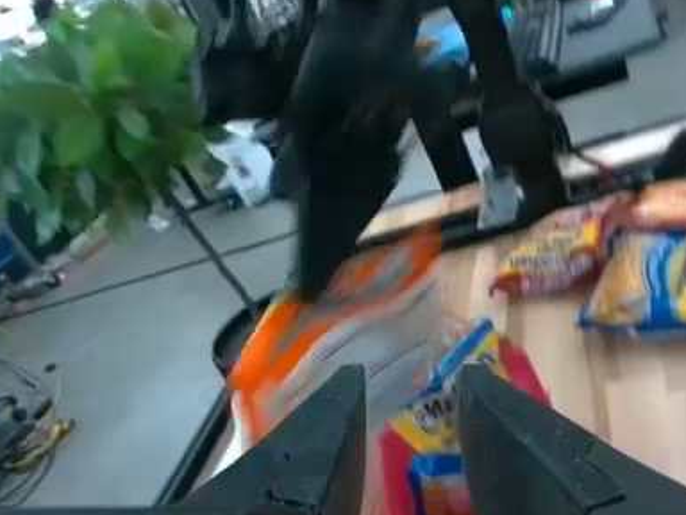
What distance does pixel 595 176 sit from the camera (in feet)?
2.346

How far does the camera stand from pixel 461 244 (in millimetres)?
768

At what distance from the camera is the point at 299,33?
0.268m

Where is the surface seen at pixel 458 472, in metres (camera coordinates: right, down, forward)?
(0.078, 0.145, 0.381)

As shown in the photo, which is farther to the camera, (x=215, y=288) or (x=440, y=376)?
(x=215, y=288)

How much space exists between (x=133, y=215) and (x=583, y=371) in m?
0.397

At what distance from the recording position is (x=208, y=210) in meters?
5.596

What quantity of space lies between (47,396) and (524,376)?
360.8cm

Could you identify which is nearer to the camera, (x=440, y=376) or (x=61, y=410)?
(x=440, y=376)

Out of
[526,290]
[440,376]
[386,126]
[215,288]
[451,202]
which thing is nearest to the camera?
[386,126]

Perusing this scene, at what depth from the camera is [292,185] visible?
28.1 centimetres

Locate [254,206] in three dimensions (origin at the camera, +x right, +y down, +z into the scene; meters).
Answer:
(-0.753, -0.430, 5.023)

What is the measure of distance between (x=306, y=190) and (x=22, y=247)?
19.612ft

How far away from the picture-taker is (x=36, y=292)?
5.480 m

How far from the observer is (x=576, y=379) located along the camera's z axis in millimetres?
478

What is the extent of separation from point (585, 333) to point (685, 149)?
0.911 ft

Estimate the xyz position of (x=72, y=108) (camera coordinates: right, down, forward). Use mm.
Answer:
(-183, -101, 403)

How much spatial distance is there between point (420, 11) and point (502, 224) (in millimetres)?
464

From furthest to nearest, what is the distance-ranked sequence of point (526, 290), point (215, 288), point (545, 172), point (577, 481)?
point (215, 288)
point (545, 172)
point (526, 290)
point (577, 481)

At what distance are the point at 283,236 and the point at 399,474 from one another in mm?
3661

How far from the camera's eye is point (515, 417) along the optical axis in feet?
0.260

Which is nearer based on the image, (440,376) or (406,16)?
(406,16)

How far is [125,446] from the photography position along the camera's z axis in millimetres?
2586
